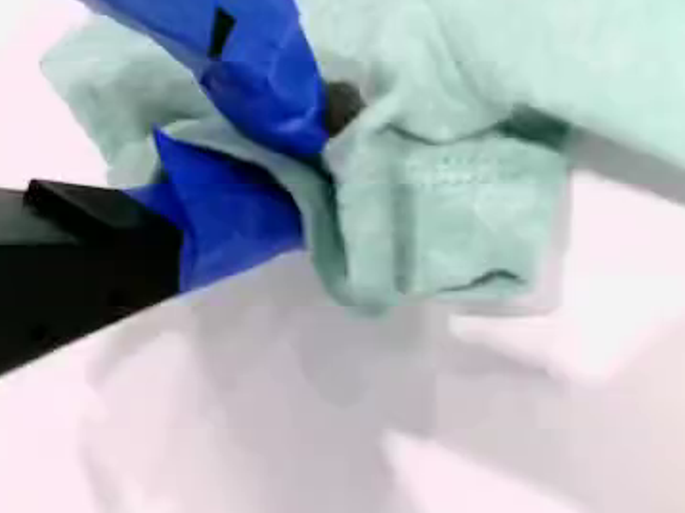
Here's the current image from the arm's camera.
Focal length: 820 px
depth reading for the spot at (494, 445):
5 inches
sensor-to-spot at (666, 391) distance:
4 inches
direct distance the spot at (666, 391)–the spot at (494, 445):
1 inch
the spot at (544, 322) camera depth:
4 inches
